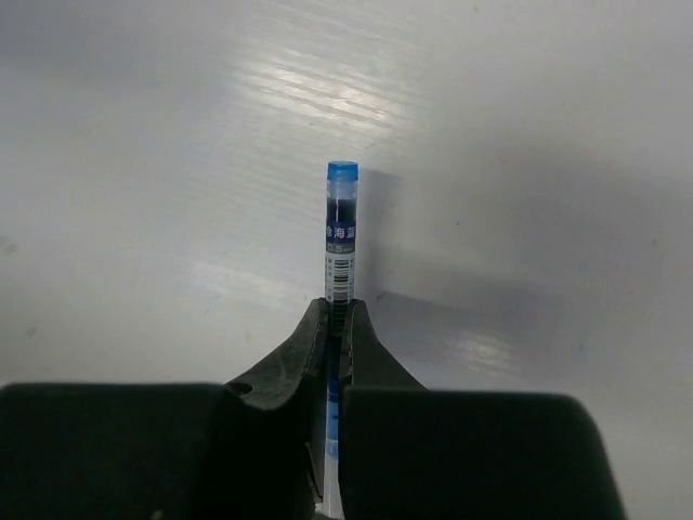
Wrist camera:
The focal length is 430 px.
distance camera to the spot at [624, 260]: 14.9 cm
the spot at [597, 414] distance to camera: 16.3 cm
viewer distance to the spot at [521, 348]: 16.1 cm
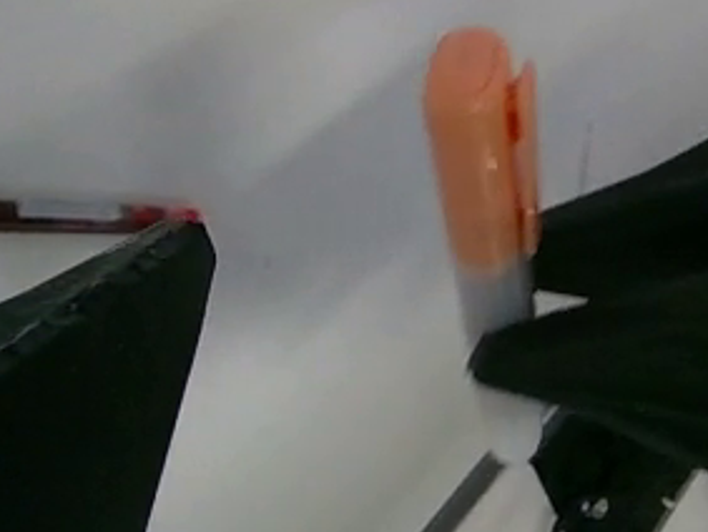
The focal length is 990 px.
distance camera to the spot at [443, 252]: 41.0 cm
the spot at [94, 400] distance to camera: 11.9 cm
viewer distance to the spot at [161, 196]: 32.9 cm
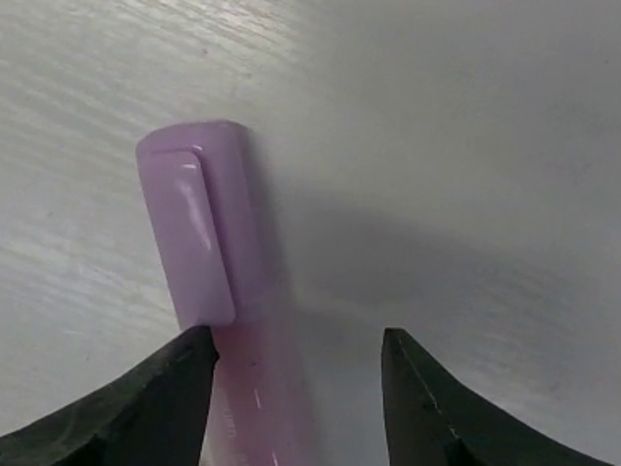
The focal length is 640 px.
distance camera to the spot at [124, 285]: 16.2 cm
the spot at [431, 240] distance to camera: 15.5 cm
viewer distance to the spot at [269, 121]: 14.9 cm
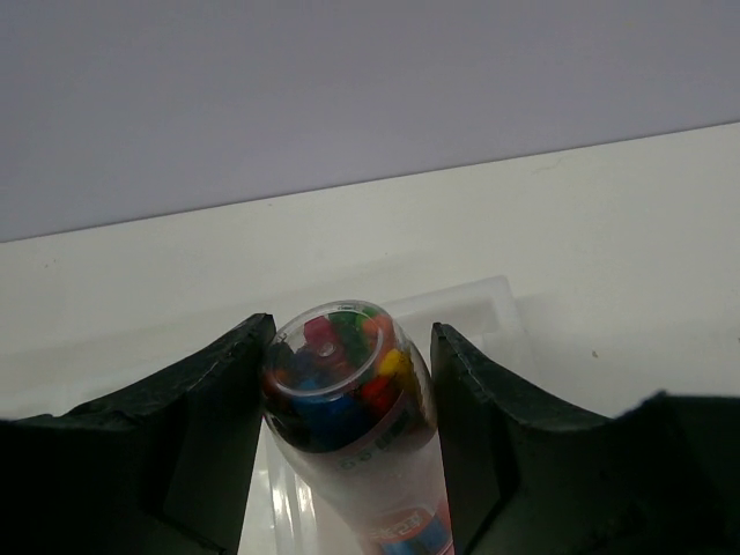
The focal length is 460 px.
distance camera to the spot at [273, 32]: 23.1 cm
the spot at [676, 367] distance to camera: 26.3 cm
viewer distance to the spot at [391, 23]: 23.1 cm
